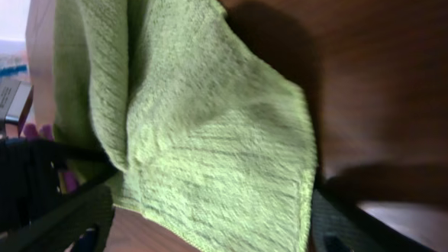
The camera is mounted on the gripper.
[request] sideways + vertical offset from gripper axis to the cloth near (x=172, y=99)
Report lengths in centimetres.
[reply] left by 2.3 cm / up by 1.9 cm
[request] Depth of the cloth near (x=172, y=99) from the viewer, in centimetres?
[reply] 14.3 cm
